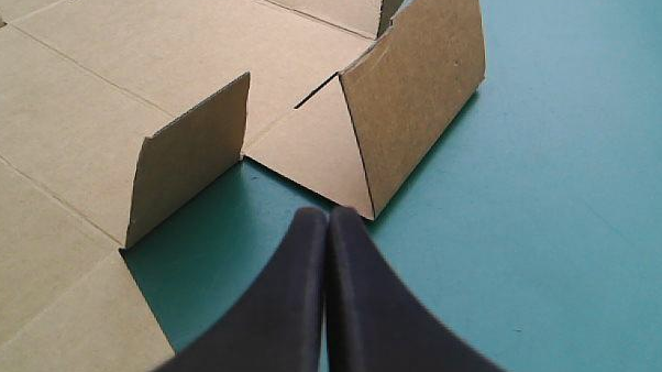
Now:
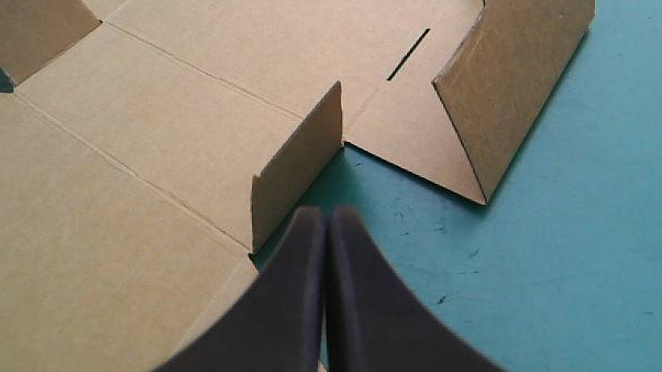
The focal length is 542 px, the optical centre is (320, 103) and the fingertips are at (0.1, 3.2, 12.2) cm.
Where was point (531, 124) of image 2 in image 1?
[422, 157]
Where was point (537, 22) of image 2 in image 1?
[435, 61]
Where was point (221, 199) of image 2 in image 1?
[100, 195]
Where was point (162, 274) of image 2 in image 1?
[13, 263]
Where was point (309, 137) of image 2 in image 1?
[211, 121]
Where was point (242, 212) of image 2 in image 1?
[121, 210]
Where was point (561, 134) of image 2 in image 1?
[448, 170]
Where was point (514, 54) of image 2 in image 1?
[413, 81]
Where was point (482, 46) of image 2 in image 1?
[386, 60]
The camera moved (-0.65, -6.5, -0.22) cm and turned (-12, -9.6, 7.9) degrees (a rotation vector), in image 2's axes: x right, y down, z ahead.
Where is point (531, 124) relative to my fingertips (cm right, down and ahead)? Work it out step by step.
Match in image 1: (422, 157)
Lens distortion: small
Corrected for the turn = (422, 157) rotated by (12, 9.6, -7.9) degrees = (520, 21)
Parallax in y = 21 − 124 = -103 px
Pixels from centre = 21 − 103 = -82 px
Depth = (focal length × move down − pixels from centre × move ahead) / parallax = (542 × (-6.5) − (-82) × (-0.22)) / (-103) = (-3523 − 18.04) / (-103) = -3541.04 / (-103) = 34.4 cm
Right of the camera = (x − centre x) × depth / focal length = (531 − 320) × 34.4 / 542 = 13.4 cm
Down from the camera = (y − centre y) × depth / focal length = (124 − 103) × 34.4 / 542 = 1.3 cm
From the fingertips = (right, down, depth) − fingertips = (13.4, 1.3, 34.4) − (0.1, 3.2, 12.2) = (13.3, -1.9, 22.2) cm
Between the fingers? no
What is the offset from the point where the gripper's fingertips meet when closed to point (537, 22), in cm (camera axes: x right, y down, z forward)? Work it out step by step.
Match in image 1: (435, 61)
Lens distortion: small
Corrected for the turn = (435, 61) rotated by (12, 9.6, -7.9) degrees = (526, -86)
Parallax in y = -86 − 22 = -108 px
Pixels from centre = -86 − 103 = -189 px
Depth = (focal length × move down − pixels from centre × move ahead) / parallax = (542 × (-6.5) − (-189) × (-0.22)) / (-108) = (-3523 − 41.58) / (-108) = -3564.58 / (-108) = 33.0 cm
Right of the camera = (x − centre x) × depth / focal length = (537 − 320) × 33.0 / 542 = 13.2 cm
Down from the camera = (y − centre y) × depth / focal length = (22 − 103) × 33.0 / 542 = -4.9 cm
From the fingertips = (right, down, depth) − fingertips = (13.2, -4.9, 33.0) − (0.1, 3.2, 12.2) = (13.1, -8.1, 20.8) cm
Between the fingers? no
